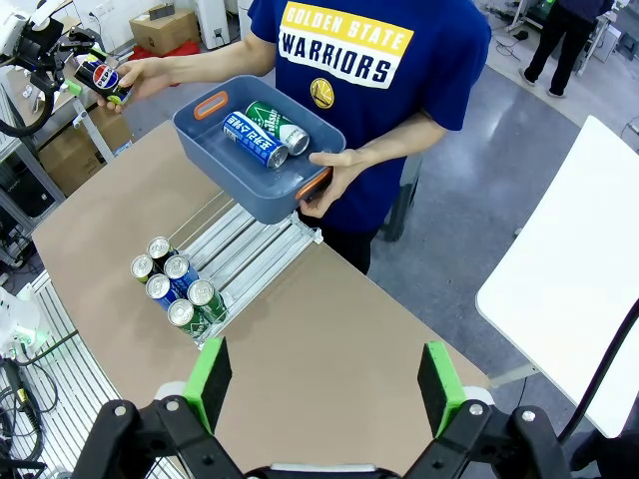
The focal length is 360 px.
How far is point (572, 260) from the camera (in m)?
0.84
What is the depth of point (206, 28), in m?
2.47
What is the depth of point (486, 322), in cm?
165.7
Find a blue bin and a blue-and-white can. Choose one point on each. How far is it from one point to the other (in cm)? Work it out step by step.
Blue bin: pixel (194, 122), depth ≈ 64.1 cm
Blue-and-white can: pixel (243, 130), depth ≈ 62.5 cm
Difference in the image plane ≈ 10.7 cm
Depth difference = 64.1 - 62.5 = 1.6 cm
Straight-line distance = √(difference in the image plane² + depth difference²) = √(10.7² + 1.6²) = 10.8 cm
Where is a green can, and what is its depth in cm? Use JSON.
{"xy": [261, 112], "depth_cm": 64.5}
